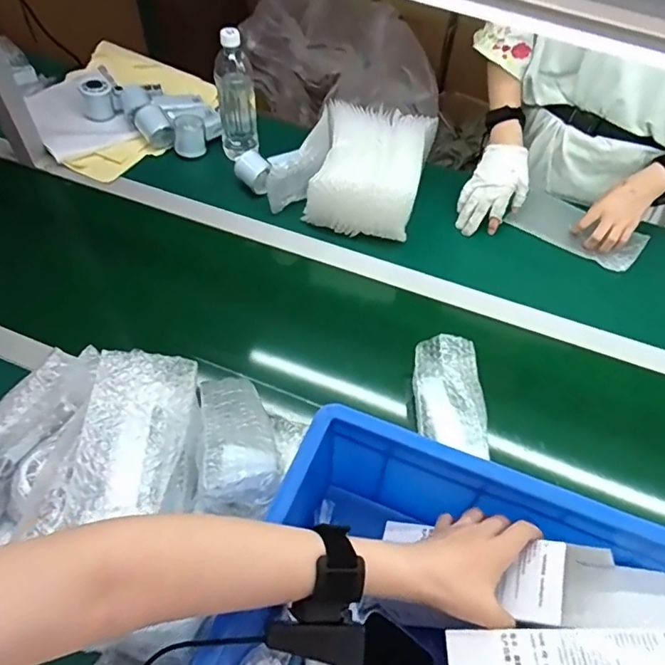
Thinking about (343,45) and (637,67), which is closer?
(637,67)

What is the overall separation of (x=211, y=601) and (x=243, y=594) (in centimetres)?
2.0

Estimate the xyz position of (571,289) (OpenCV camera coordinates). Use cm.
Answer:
(39.4, -7.1, 86.9)

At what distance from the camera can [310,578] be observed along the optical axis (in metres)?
0.354

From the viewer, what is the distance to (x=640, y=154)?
84.8 cm

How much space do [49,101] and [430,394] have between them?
2.993 ft

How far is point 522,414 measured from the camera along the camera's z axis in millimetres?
1125

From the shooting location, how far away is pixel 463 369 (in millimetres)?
654

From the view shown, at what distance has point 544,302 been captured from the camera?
87.8cm

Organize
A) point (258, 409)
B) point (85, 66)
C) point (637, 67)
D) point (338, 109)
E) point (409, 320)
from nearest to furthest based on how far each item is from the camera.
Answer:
point (258, 409) < point (637, 67) < point (338, 109) < point (409, 320) < point (85, 66)

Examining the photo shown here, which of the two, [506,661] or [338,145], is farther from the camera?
[338,145]

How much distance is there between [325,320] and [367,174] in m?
0.330

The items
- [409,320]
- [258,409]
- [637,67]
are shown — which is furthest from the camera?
[409,320]

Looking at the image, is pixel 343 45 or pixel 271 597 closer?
pixel 271 597

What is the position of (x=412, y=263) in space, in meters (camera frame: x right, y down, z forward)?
(0.136, -0.117, 0.896)

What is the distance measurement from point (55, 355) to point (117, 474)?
163mm

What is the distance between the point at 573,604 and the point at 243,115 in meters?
0.878

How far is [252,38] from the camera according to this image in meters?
1.641

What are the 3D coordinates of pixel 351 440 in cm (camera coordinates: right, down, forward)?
(1.8, 10.4, 51.0)

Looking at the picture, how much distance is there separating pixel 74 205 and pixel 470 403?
90.2 centimetres

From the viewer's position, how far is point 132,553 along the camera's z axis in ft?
0.996

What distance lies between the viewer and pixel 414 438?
0.478m

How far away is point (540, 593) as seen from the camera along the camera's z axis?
0.410 meters
